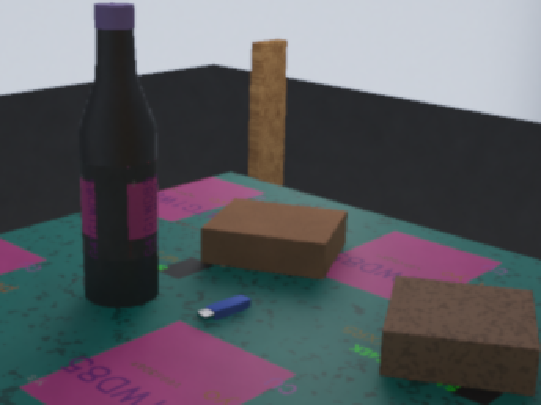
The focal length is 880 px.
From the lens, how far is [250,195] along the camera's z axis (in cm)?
97.9

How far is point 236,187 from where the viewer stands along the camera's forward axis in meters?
1.01

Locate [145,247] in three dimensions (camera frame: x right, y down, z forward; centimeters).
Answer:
(-9.7, 3.5, 68.7)

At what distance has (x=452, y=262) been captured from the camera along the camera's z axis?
0.80 metres

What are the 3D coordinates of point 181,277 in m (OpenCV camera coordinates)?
(-0.076, 0.064, 0.755)

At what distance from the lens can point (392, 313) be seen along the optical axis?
617 mm

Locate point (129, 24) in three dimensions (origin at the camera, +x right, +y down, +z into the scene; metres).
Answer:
(-0.103, -0.130, 0.645)

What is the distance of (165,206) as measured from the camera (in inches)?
36.79

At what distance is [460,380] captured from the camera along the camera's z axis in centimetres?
58.9

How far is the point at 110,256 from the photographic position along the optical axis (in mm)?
678

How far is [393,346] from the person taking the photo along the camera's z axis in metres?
0.59

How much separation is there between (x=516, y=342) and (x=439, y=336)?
5.0 cm

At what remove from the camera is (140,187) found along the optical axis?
0.67 m
